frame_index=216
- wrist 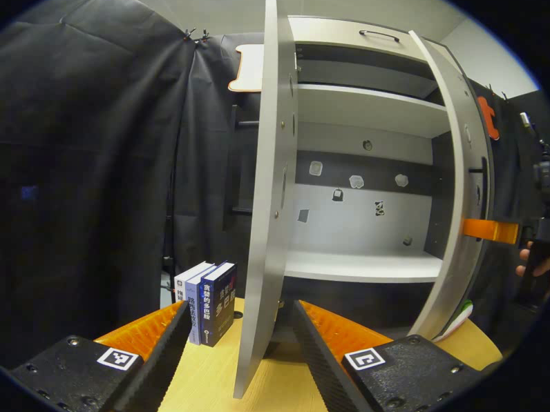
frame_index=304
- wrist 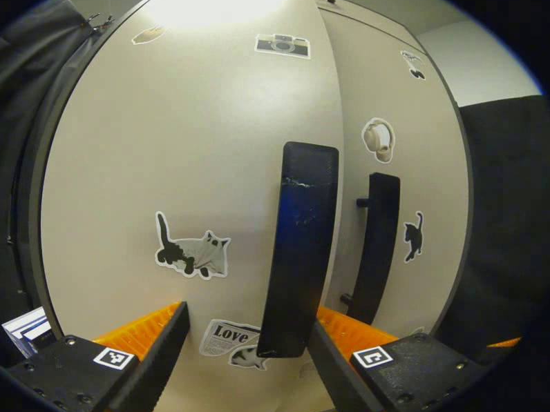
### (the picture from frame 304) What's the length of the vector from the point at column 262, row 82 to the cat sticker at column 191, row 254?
Approx. 0.153 metres

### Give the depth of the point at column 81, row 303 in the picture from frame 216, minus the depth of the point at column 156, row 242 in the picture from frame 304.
0.274 metres

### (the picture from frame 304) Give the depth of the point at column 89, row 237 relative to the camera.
Approx. 0.122 metres

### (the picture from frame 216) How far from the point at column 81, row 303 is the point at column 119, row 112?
Approx. 0.665 metres

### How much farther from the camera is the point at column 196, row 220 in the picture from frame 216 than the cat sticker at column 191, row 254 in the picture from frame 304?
0.636 metres

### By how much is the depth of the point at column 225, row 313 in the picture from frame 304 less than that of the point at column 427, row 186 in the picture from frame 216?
0.494 metres

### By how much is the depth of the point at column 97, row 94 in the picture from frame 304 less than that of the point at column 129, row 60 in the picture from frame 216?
0.299 metres

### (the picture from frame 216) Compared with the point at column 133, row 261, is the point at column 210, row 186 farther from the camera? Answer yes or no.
Yes

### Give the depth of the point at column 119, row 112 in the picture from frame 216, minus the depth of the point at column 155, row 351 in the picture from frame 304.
0.393 metres

